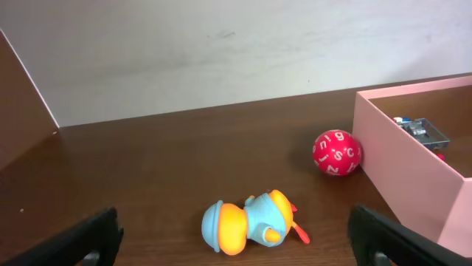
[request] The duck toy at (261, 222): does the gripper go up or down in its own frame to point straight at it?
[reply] down
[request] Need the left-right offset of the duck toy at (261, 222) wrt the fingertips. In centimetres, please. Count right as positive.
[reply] +2.6
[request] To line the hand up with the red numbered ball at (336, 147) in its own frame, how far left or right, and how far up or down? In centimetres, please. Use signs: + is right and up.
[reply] +13.3, -8.4
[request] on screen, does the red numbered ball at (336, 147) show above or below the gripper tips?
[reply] above
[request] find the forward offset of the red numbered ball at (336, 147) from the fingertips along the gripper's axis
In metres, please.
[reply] 0.208
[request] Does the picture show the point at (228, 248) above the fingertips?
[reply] no
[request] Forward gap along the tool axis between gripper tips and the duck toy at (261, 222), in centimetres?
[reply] 11.2
